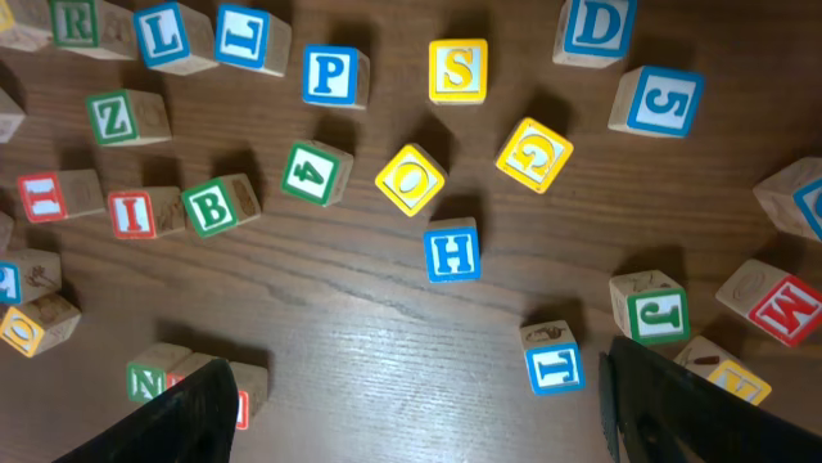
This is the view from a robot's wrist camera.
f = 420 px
<question>A cursor meant for the yellow cube at x=409, y=180 was placed on the block at x=660, y=91 by mistake. Which direction, as seen in this photo, corrects it: right or left?</question>
<answer>left</answer>
<question>Sorting the block at x=660, y=91 and the yellow cube at x=409, y=180 by pixel row counted from the top, largest first, which ends up first in the list: the yellow cube at x=409, y=180 or the block at x=660, y=91?</question>
<answer>the yellow cube</answer>
<question>Suppose I rotate this shot 90° clockwise to make it portrait. Will the yellow cube at x=409, y=180 sit higher or lower in the frame than the block at x=660, y=91?</question>
<answer>higher</answer>
